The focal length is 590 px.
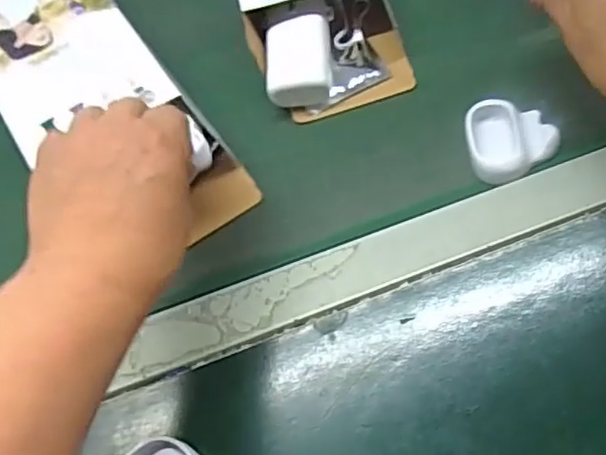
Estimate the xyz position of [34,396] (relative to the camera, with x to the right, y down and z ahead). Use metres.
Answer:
(-0.096, 0.064, 0.254)

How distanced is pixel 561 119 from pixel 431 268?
0.464ft

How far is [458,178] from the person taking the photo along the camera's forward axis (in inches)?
15.13

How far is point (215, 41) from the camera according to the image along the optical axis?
495 millimetres

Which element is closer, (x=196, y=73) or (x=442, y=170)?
(x=442, y=170)

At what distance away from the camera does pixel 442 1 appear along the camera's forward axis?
0.474 metres

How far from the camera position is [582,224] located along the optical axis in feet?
1.144

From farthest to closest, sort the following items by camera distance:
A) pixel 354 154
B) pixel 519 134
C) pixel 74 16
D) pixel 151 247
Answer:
pixel 74 16, pixel 354 154, pixel 519 134, pixel 151 247

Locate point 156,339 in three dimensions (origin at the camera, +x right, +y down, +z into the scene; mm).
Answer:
(-83, 68, 391)

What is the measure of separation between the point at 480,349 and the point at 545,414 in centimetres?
5.2

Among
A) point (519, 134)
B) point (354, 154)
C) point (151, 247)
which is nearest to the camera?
point (151, 247)

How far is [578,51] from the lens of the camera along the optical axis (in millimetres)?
326

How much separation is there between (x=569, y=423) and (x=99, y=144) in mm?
279

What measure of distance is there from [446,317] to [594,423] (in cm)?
10.3

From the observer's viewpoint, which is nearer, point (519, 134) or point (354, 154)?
point (519, 134)

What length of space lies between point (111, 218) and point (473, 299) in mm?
195

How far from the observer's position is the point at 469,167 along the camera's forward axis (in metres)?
0.385

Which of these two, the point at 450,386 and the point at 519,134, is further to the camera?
the point at 519,134

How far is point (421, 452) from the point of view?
318 mm

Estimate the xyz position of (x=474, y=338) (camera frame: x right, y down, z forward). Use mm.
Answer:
(100, 65, 336)

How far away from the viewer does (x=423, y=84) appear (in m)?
0.432

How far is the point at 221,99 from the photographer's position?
0.467m

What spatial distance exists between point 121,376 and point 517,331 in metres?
0.234
